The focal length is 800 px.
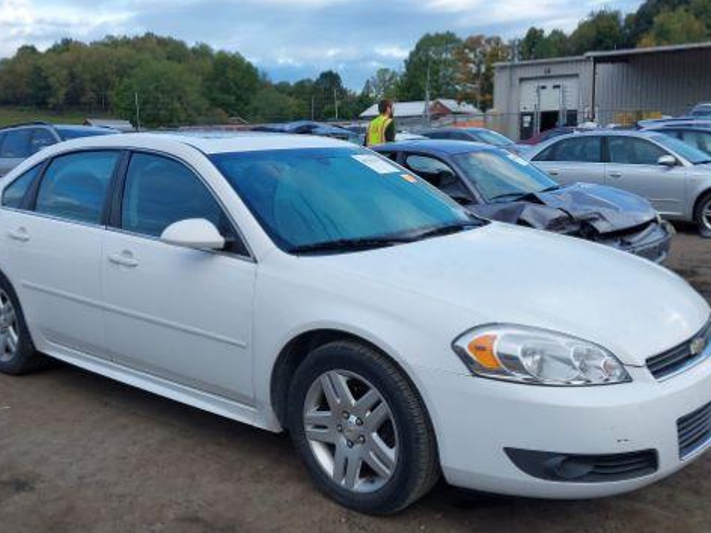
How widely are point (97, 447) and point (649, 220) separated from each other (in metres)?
5.22

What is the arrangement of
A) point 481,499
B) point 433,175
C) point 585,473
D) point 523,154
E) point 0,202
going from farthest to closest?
point 523,154 → point 433,175 → point 0,202 → point 481,499 → point 585,473

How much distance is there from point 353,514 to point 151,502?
91 cm

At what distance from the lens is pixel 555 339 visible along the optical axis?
2.96 m

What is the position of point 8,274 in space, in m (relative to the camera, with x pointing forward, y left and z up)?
(5.02, 2.18, -0.05)

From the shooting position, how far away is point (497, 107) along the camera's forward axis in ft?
162

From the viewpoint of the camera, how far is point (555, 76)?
46.6 meters

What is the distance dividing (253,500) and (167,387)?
2.91 ft

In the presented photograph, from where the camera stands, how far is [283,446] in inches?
162

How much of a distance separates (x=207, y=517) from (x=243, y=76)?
63.6 meters

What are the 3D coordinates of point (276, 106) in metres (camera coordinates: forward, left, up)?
(60.59, 5.95, 12.04)

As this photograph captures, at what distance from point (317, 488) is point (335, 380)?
24.1 inches

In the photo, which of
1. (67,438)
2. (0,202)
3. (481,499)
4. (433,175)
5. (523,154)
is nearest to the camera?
(481,499)

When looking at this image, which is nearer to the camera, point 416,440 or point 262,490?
point 416,440

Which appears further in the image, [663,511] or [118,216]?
[118,216]

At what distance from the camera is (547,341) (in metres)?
2.95

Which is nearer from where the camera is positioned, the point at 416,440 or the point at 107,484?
the point at 416,440

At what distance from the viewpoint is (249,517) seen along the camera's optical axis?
11.1ft

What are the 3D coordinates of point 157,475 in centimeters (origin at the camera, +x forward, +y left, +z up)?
(381, 94, -99)

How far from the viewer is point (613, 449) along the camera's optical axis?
2.88m

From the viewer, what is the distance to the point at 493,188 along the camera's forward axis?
291 inches

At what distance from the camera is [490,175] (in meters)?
7.58

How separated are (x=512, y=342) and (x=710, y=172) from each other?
30.0ft
